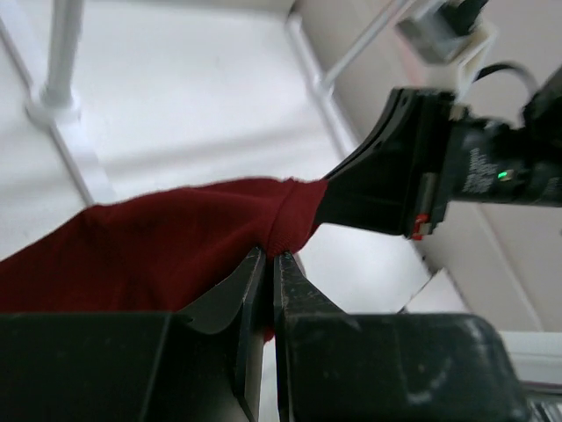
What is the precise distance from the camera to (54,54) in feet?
1.185

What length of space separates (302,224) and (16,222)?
381 millimetres

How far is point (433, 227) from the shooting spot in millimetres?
239

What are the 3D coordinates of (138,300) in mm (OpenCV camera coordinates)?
(-72, 41, 168)

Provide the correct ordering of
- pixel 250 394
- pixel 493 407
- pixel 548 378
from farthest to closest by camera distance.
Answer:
pixel 548 378 > pixel 250 394 > pixel 493 407

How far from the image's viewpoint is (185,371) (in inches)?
1.73

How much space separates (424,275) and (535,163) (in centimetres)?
57.4

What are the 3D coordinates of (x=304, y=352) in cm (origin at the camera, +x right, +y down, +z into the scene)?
(0.2, 1.3, 3.2)

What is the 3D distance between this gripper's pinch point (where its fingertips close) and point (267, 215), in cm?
1.6

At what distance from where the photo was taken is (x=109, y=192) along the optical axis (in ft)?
1.400

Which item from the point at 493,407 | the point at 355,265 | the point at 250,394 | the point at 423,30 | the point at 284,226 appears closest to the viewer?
the point at 493,407

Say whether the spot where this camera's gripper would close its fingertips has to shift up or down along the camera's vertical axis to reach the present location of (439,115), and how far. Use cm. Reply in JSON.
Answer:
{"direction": "up", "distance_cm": 8.1}

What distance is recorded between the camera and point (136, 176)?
47.4cm

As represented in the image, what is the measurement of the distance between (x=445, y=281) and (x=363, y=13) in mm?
627

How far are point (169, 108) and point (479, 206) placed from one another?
627 mm

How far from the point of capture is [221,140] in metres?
0.580

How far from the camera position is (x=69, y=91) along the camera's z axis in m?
0.414

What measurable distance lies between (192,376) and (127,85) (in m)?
0.565

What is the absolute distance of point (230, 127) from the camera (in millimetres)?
600

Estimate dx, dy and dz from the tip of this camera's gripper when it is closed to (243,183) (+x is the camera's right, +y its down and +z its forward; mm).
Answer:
(-15, -33, 29)

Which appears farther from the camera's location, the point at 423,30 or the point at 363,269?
the point at 363,269

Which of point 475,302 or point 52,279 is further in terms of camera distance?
point 475,302

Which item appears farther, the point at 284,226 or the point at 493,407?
the point at 284,226

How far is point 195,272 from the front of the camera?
16.0cm

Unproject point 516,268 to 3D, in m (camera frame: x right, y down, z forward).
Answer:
(0.476, 0.107, 0.693)

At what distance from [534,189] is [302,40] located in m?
0.690

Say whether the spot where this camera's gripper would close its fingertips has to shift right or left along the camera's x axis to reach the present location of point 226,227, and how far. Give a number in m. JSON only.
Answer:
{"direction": "left", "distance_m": 0.021}
